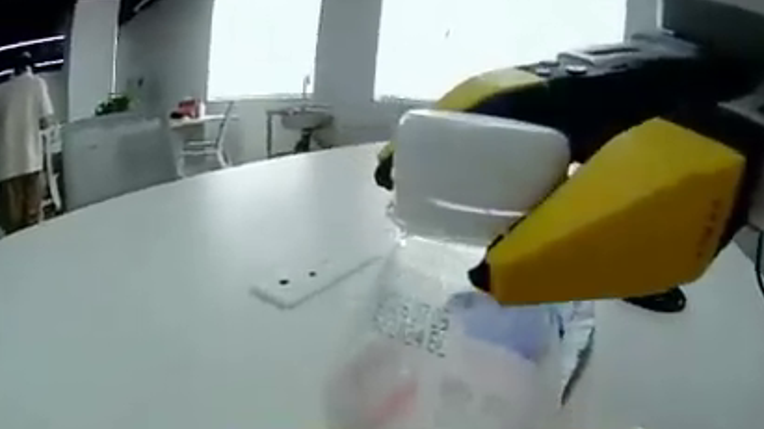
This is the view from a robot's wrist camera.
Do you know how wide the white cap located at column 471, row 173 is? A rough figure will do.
3 centimeters.
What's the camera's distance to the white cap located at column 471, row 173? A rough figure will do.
6 centimeters.
